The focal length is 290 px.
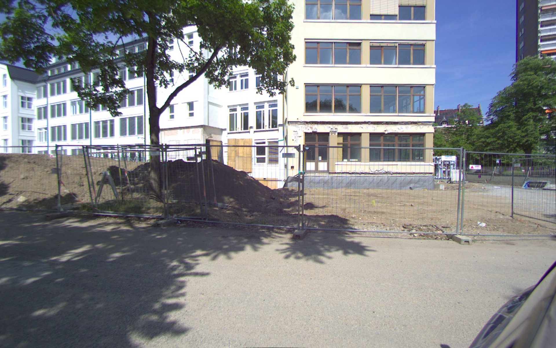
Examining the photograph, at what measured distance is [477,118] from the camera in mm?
39568

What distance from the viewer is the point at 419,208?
11342mm

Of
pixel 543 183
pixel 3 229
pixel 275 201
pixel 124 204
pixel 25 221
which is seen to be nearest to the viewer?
pixel 3 229

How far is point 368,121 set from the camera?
84.2 feet

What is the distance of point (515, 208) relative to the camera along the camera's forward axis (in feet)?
39.2

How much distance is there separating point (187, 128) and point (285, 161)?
483 inches

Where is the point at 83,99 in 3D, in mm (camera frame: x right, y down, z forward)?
(-7629, -2741, 11476)

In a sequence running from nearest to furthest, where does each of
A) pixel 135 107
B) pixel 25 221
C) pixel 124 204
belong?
pixel 25 221 → pixel 124 204 → pixel 135 107

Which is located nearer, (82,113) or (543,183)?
(543,183)

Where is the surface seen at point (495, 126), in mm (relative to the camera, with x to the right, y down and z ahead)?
(25833, -4922, 33555)

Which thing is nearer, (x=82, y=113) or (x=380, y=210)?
(x=380, y=210)

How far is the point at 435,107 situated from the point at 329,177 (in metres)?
11.3

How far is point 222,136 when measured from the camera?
35.5 meters

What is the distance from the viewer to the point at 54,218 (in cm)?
801

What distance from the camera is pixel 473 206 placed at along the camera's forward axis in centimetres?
1222

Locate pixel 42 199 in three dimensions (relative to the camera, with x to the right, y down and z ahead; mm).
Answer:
(-8181, 995, 10155)

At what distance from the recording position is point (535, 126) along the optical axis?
91.1 feet

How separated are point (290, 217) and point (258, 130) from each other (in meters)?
25.5

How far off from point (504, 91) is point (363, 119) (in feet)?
57.9

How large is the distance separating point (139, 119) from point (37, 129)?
29280 millimetres

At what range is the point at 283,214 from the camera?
29.8 ft

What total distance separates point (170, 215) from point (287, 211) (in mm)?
3735

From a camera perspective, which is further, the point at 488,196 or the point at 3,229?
the point at 488,196
